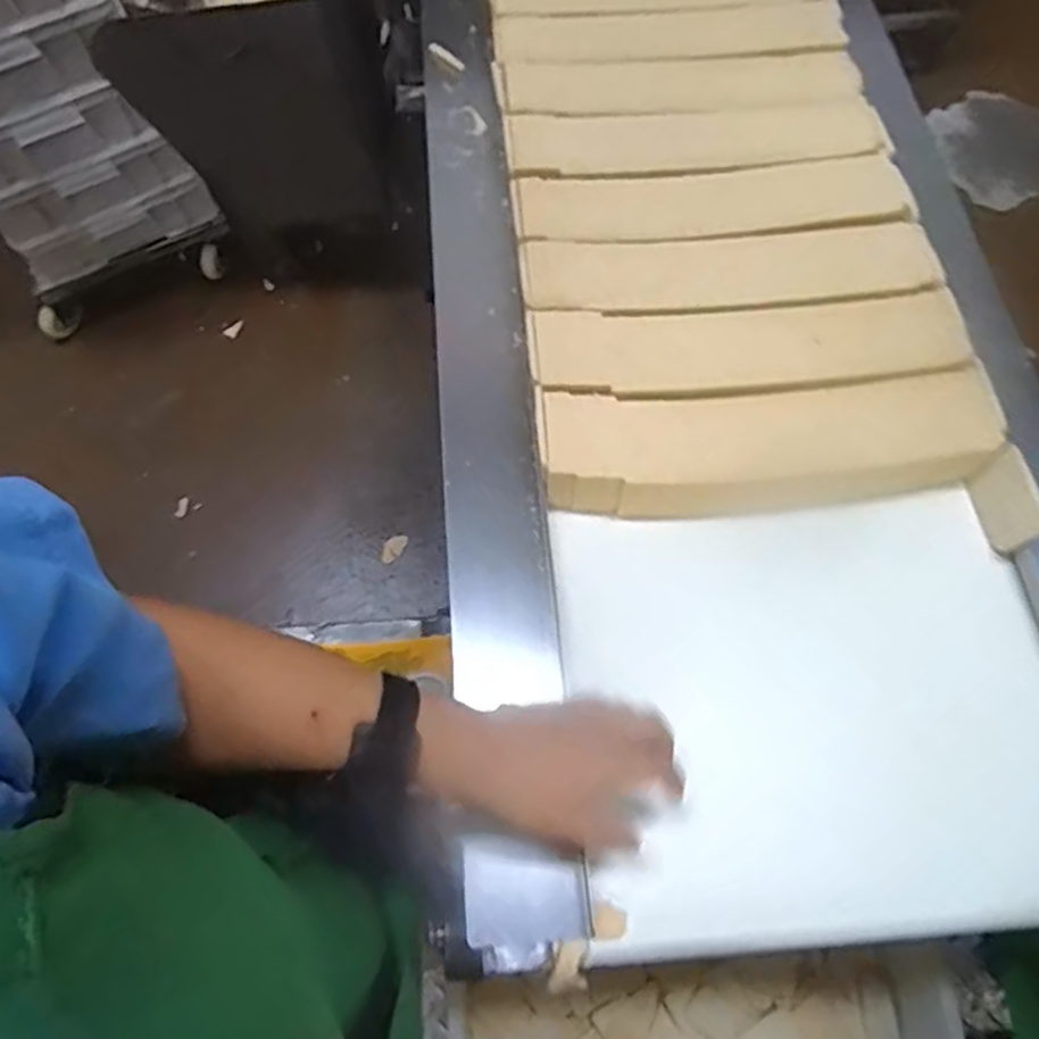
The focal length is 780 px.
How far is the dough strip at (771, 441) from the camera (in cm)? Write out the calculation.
Edges: (543, 464), (1006, 435)
Actual size ≈ 37.8 cm
Size in pixels = √((1006 - 543)² + (464 - 435)²) = 464 px
Depth = focal length × actual size / size in pixels = 780 × 37.8 / 464 = 63.5 cm
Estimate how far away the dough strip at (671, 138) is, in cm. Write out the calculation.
Edges: (507, 148), (883, 131)
Actual size ≈ 36.9 cm
Size in pixels = √((883 - 507)² + (148 - 131)²) = 376 px
Depth = focal length × actual size / size in pixels = 780 × 36.9 / 376 = 76.5 cm
